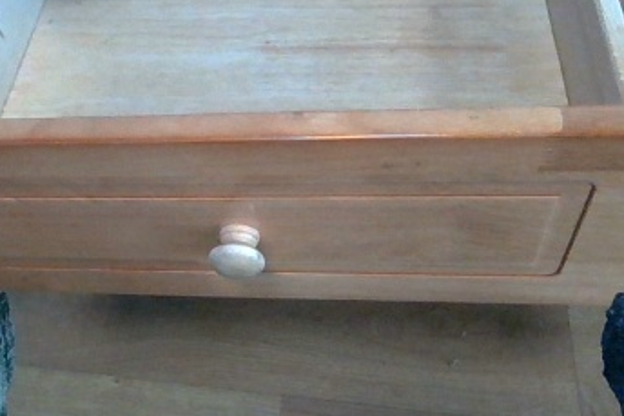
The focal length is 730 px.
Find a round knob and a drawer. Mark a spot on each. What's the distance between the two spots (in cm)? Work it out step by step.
Round knob: at (236, 258), depth ≈ 31.6 cm
Drawer: at (356, 84), depth ≈ 41.7 cm
Offset in the image plane ≈ 11.0 cm
Depth offset = 41.7 - 31.6 = 10.1 cm
Straight-line distance = sqrt(offset in the image plane^2 + depth offset^2) = sqrt(11.0^2 + 10.1^2) = 14.9 cm
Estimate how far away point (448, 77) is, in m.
0.409
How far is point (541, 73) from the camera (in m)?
0.398
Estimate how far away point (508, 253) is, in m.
0.317
